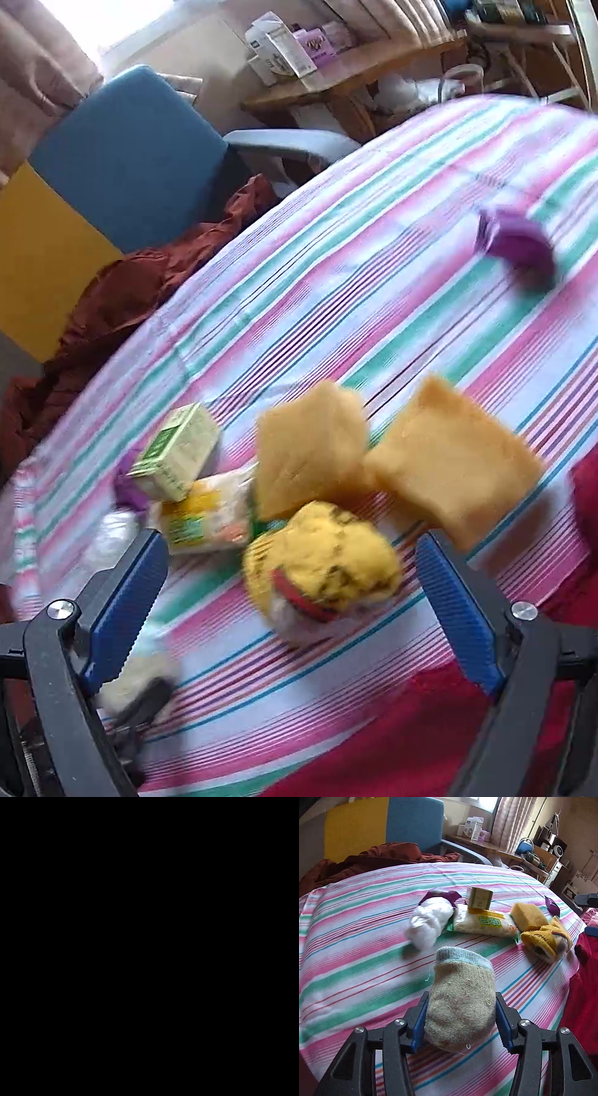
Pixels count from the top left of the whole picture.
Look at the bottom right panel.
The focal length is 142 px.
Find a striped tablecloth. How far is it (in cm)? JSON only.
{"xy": [354, 944], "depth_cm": 13.7}
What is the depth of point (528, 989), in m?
0.160
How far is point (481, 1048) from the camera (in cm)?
10.7
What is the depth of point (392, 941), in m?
0.155
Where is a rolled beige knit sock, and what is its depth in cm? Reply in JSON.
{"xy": [460, 999], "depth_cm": 9.3}
